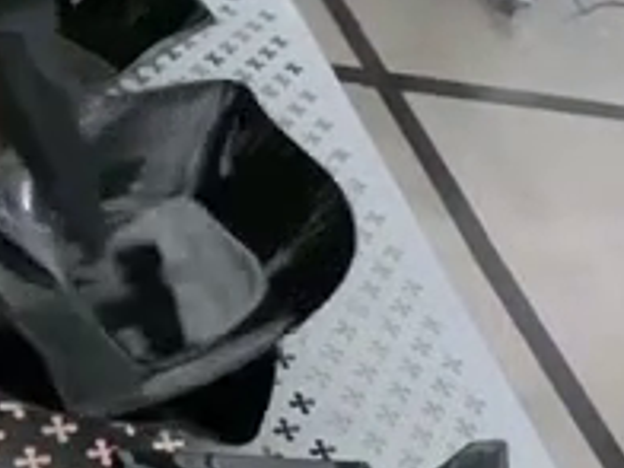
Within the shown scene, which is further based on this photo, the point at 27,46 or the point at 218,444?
the point at 218,444

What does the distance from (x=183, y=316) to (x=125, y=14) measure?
0.453 feet

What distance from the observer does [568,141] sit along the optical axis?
261.5 centimetres

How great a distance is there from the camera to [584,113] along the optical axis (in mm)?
2775

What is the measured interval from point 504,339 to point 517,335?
39 millimetres

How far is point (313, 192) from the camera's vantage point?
0.258m

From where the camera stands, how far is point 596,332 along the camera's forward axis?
2083 mm

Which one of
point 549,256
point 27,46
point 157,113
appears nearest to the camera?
point 27,46

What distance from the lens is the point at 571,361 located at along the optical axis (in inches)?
78.07

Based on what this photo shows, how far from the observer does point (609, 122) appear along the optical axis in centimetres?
278.9

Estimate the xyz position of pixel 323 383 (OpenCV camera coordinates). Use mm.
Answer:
(4, 44, 305)

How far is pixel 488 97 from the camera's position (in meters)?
2.622

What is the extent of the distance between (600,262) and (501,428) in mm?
2051

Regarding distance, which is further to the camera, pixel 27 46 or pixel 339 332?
pixel 339 332

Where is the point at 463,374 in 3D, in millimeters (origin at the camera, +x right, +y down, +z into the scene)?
(49, 45, 327)

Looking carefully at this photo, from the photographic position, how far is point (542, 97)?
273.0cm

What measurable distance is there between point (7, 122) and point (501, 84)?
2538 mm

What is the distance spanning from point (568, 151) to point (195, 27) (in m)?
2.336

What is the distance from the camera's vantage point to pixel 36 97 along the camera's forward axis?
233mm

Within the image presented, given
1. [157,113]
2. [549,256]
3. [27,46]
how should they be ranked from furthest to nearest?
1. [549,256]
2. [157,113]
3. [27,46]

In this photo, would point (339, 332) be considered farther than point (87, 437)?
Yes

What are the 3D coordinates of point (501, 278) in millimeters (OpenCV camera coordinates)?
(392, 91, 2089)

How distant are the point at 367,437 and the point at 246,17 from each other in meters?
0.198
